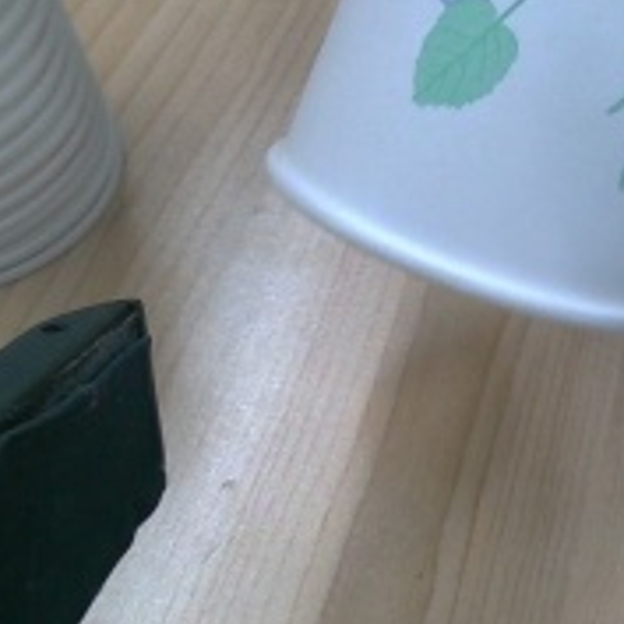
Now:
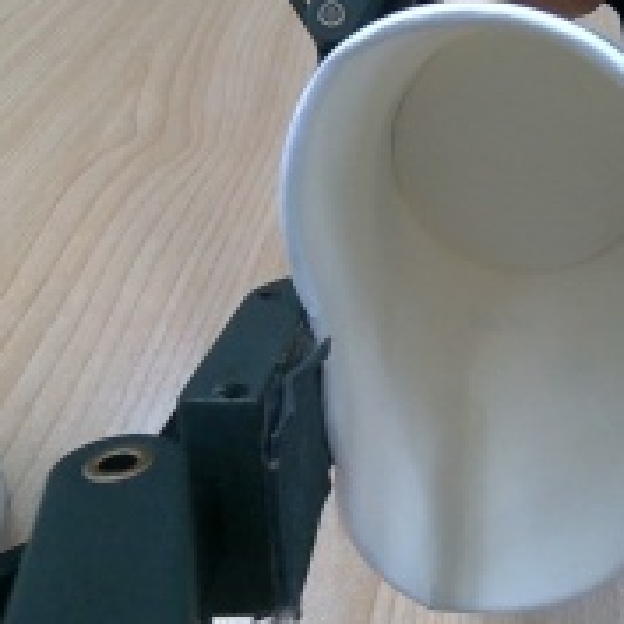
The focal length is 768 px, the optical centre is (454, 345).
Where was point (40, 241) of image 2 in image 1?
out of view
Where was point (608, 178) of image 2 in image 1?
out of view
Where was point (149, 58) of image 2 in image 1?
out of view
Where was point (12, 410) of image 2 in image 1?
[132, 67]
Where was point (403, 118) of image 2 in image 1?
out of view
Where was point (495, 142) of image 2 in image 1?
out of view
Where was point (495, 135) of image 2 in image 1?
out of view
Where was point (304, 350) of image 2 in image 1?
on the gripper
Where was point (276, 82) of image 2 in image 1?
out of view
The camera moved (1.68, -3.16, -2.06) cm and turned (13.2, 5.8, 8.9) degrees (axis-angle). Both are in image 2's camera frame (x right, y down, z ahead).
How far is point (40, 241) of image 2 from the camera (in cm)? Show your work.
In image 1: out of view, so can't triangulate
Depth by eye ≈ 28.3 cm
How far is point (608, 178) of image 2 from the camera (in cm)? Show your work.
In image 1: out of view, so can't triangulate
Depth by eye ≈ 12.7 cm
